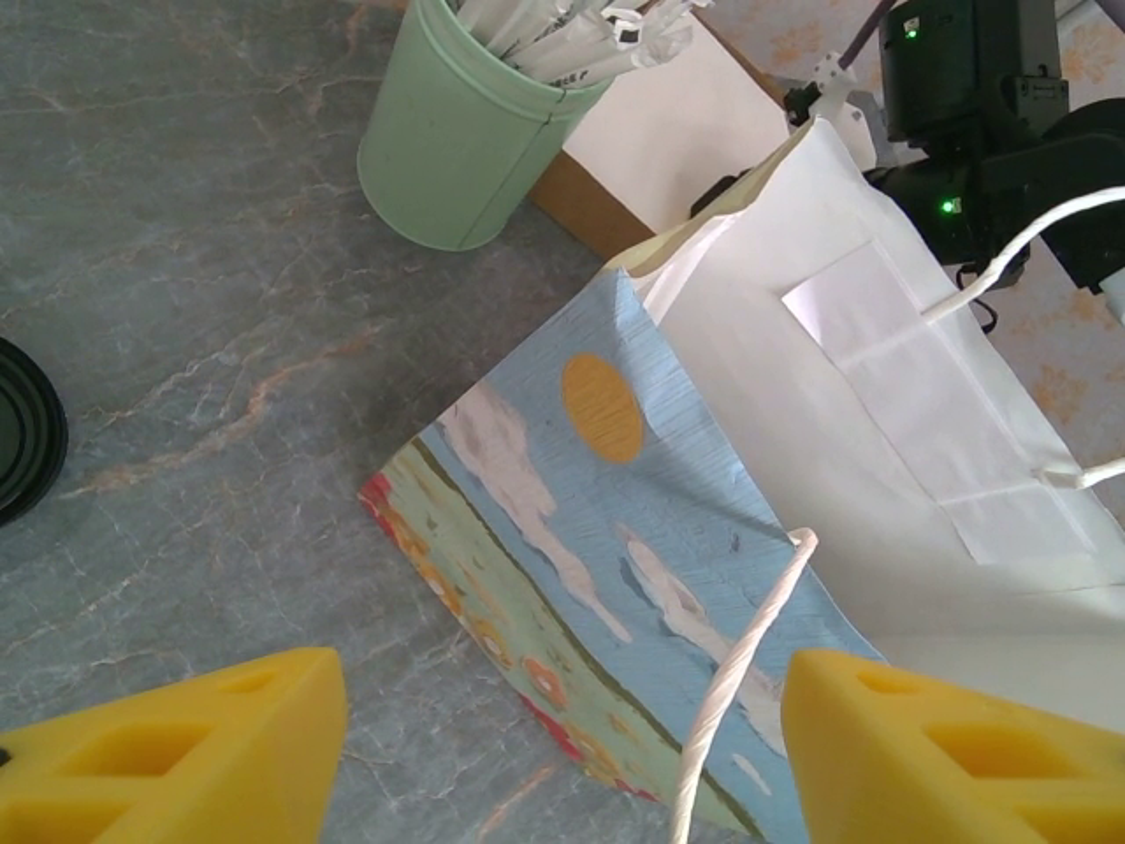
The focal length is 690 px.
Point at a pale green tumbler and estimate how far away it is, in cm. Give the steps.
Pixel: (463, 136)
Endpoints: (378, 94), (539, 176)
Size in the image = √((539 - 378)² + (176 - 94)²) = 181 px
Real size ≈ 9.9 cm
Distance from the camera = focal length · real size / size in the image = 690 · 9.9 / 181 = 37.7 cm
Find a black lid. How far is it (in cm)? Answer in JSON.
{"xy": [32, 422], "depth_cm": 28.7}
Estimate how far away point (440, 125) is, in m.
0.352
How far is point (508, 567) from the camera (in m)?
0.285
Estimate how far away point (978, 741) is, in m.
0.071
